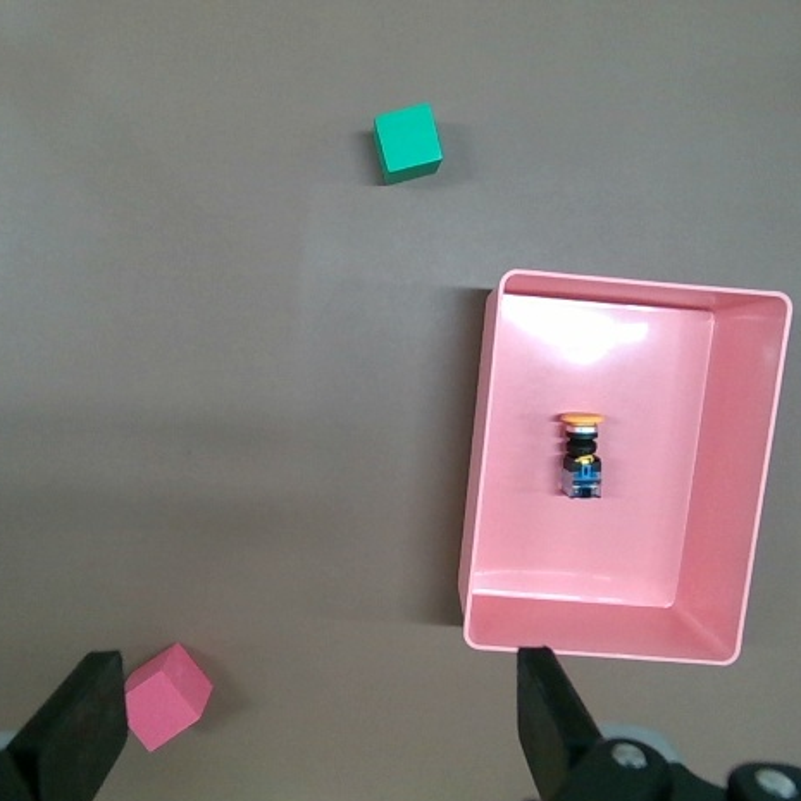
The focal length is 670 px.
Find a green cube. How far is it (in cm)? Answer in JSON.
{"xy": [405, 142], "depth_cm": 57.2}
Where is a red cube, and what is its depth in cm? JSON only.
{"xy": [166, 695], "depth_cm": 61.8}
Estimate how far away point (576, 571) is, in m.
0.671
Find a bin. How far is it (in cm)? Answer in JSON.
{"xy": [605, 622], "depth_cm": 63.9}
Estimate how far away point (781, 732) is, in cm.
69.2
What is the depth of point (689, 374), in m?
0.645
